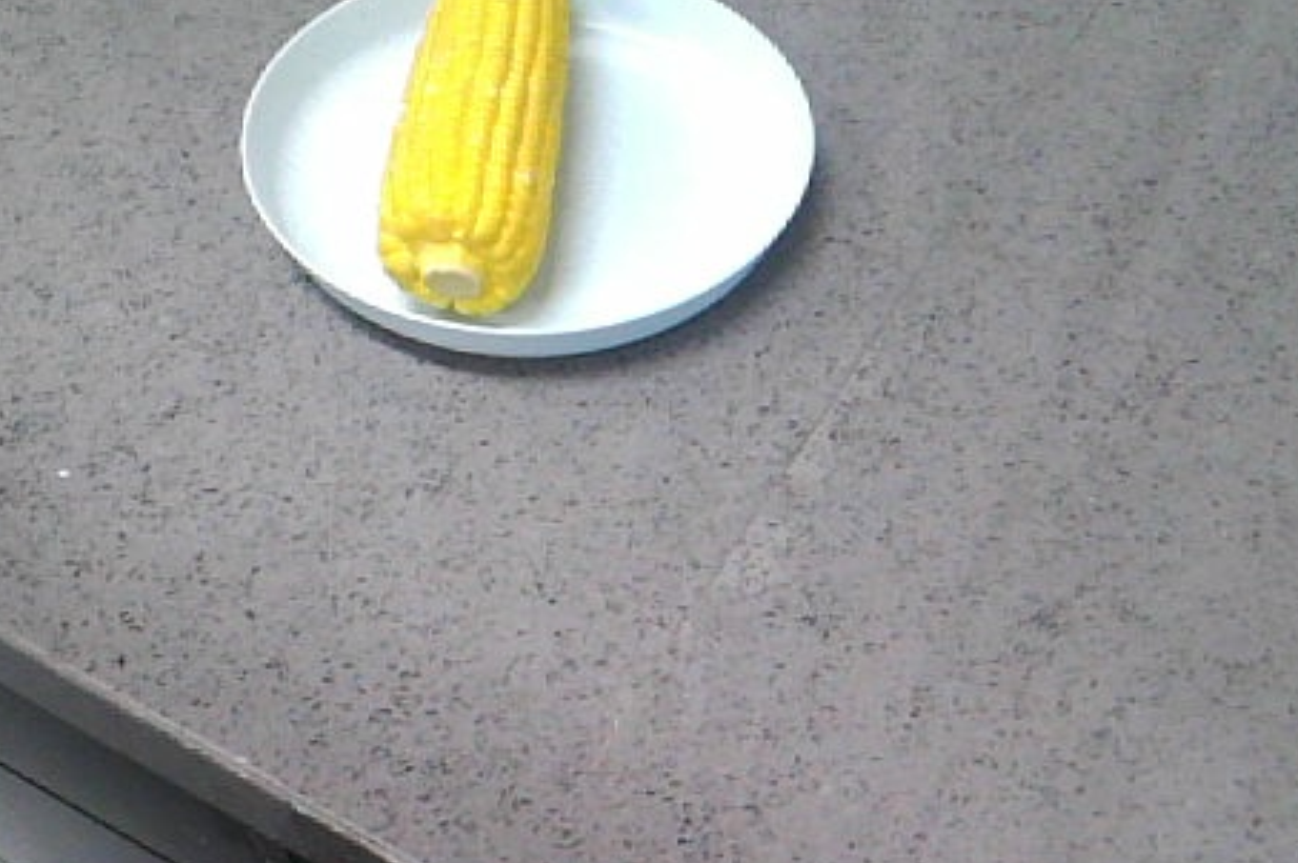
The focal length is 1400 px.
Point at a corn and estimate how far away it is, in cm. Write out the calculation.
Pixel: (473, 167)
Opposite edges: (392, 136), (556, 156)
Span in pixels = √((556 - 392)² + (156 - 136)²) = 165 px
Physical span ≈ 5.0 cm
Distance from the camera = focal length × physical span / span in pixels = 1400 × 5.0 / 165 = 42.4 cm
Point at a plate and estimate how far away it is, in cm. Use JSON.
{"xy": [687, 118], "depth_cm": 48.9}
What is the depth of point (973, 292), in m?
0.451
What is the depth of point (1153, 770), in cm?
35.9
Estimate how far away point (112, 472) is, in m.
0.404
